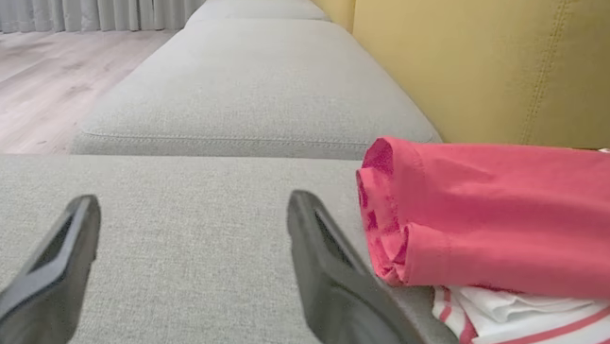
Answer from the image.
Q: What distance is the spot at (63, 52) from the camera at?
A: Measured from the camera, the spot at (63, 52) is 2.70 meters away.
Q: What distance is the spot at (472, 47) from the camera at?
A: Measured from the camera, the spot at (472, 47) is 0.74 meters away.
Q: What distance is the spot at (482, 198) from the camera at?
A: Measured from the camera, the spot at (482, 198) is 0.30 meters away.
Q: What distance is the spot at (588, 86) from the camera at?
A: Measured from the camera, the spot at (588, 86) is 0.61 meters away.
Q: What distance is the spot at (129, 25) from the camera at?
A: Measured from the camera, the spot at (129, 25) is 3.53 meters away.
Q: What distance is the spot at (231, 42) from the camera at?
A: Measured from the camera, the spot at (231, 42) is 1.08 meters away.
